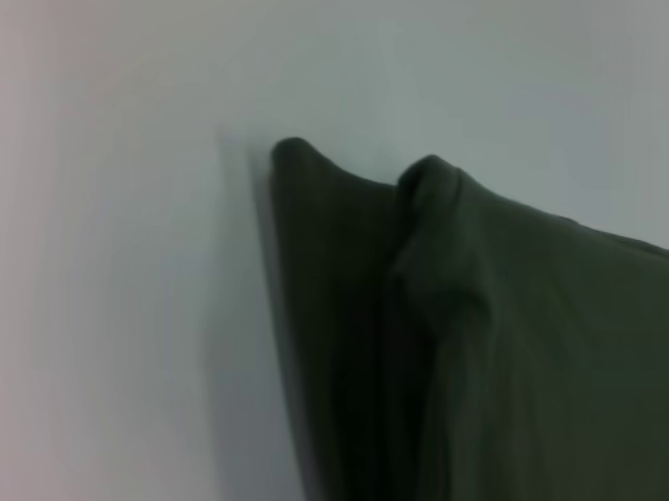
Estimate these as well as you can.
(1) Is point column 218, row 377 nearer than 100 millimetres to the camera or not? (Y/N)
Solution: N.
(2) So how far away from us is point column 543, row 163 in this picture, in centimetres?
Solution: 33 centimetres.
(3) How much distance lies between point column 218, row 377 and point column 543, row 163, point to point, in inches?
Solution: 8 inches.
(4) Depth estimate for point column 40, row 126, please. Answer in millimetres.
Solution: 188 millimetres.
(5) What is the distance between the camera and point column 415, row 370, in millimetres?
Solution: 203 millimetres.
